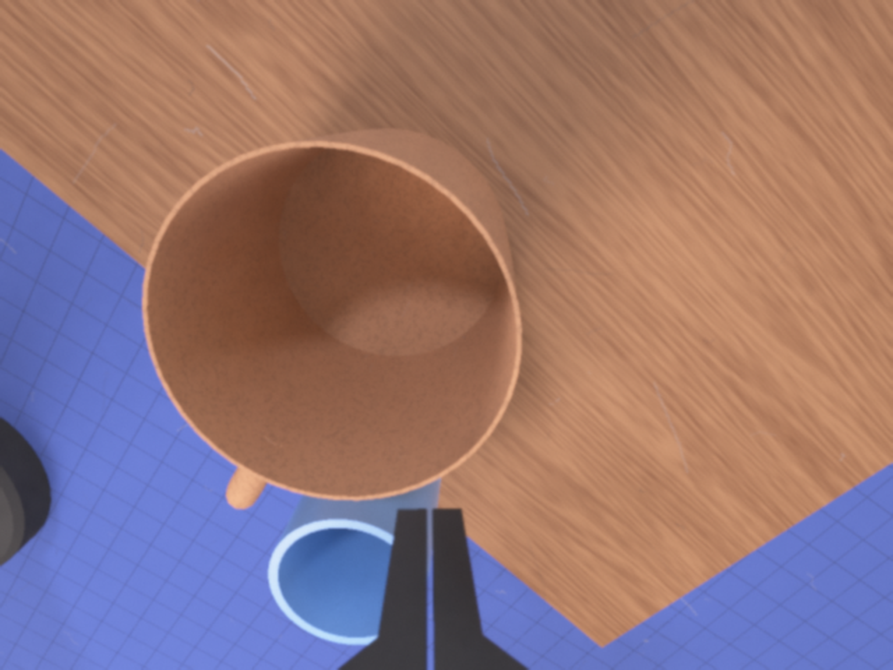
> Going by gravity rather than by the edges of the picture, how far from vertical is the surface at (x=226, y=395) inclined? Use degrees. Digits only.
0
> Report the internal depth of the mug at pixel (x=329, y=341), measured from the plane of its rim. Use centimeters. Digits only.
9.0
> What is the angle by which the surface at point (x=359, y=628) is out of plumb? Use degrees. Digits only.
0
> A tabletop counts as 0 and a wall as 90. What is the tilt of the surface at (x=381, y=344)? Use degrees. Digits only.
0
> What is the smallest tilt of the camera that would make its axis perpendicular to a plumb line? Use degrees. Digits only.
68
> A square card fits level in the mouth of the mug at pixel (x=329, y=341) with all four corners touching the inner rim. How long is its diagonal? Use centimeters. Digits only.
8.8
